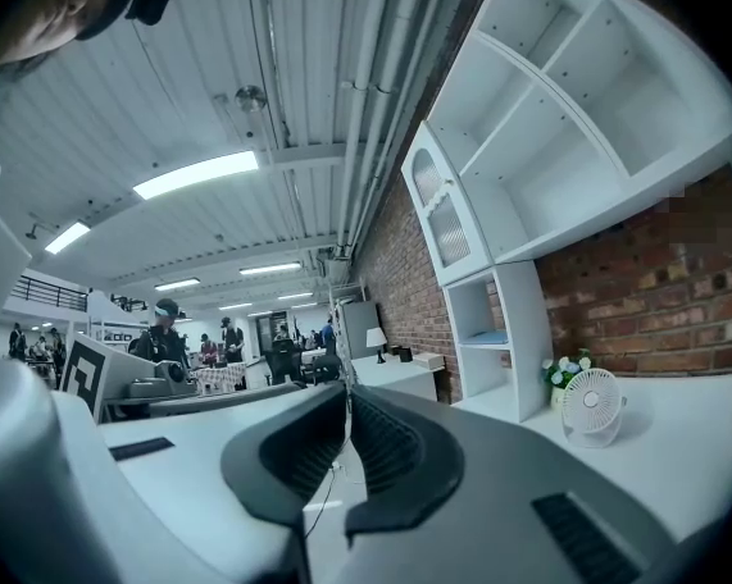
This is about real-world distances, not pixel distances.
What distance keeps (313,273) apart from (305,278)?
0.184 meters

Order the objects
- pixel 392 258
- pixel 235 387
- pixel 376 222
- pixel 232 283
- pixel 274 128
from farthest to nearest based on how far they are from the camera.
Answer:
pixel 232 283 > pixel 235 387 > pixel 376 222 > pixel 392 258 > pixel 274 128

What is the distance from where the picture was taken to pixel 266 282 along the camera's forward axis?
355.5cm

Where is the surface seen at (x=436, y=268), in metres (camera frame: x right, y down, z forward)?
(0.306, -0.102, 0.817)

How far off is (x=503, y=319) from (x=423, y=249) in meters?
0.820

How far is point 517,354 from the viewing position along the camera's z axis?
49.6 centimetres

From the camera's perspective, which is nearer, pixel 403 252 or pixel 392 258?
pixel 403 252

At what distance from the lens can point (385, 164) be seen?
1.796 meters

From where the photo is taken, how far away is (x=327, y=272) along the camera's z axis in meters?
3.668

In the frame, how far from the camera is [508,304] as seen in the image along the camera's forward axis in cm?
52.2

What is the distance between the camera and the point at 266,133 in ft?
3.864

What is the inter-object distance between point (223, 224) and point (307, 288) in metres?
1.876

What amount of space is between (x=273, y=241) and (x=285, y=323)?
5.118 ft

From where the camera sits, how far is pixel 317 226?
3085mm

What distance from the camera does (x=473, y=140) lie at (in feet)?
2.228

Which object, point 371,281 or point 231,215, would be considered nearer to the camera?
point 231,215

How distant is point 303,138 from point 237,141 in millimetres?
609

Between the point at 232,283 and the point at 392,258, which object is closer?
the point at 392,258

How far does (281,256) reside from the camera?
3447 mm

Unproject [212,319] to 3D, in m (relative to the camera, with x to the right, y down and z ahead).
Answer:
(-3.077, 0.562, 3.199)

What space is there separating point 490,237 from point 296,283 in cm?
356.2

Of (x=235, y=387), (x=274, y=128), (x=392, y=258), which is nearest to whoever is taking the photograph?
(x=274, y=128)

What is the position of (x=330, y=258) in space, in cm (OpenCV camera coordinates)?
(-69.3, -66.2, 367.2)
